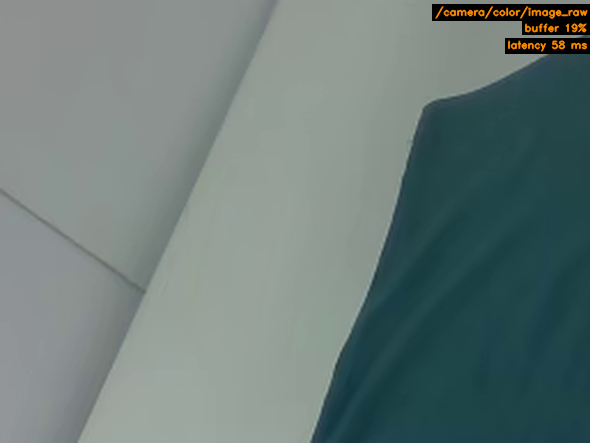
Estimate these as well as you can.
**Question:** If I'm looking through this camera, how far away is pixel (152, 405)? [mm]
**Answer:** Approximately 874 mm

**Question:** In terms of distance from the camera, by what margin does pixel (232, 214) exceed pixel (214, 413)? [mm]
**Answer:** Approximately 160 mm

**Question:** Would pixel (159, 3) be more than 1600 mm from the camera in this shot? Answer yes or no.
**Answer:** No

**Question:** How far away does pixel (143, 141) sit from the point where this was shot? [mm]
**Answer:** Approximately 1039 mm

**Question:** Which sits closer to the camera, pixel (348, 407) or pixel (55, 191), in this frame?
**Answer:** Pixel (348, 407)

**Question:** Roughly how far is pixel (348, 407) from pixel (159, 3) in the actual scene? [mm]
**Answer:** Approximately 482 mm

